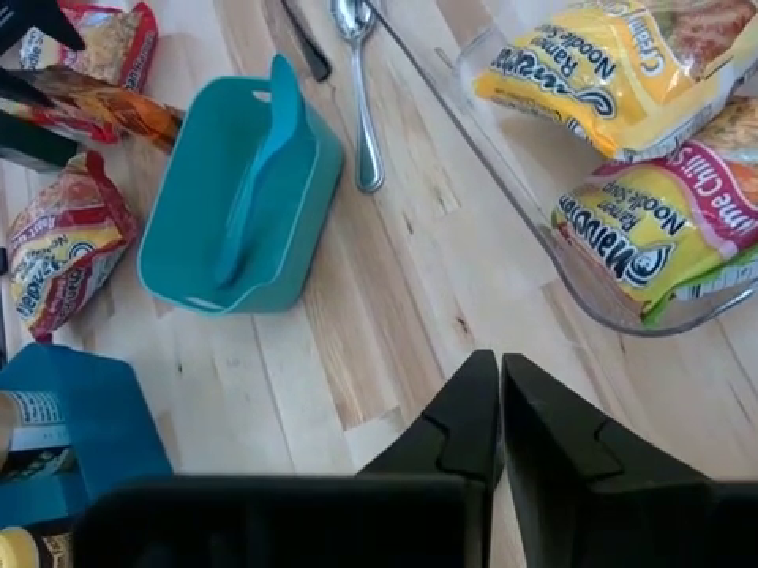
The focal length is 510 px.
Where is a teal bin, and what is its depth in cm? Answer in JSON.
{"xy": [225, 128], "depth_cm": 37.0}
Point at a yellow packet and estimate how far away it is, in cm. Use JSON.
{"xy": [629, 70], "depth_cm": 21.8}
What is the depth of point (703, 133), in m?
0.220
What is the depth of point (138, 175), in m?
0.452
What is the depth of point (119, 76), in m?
0.446
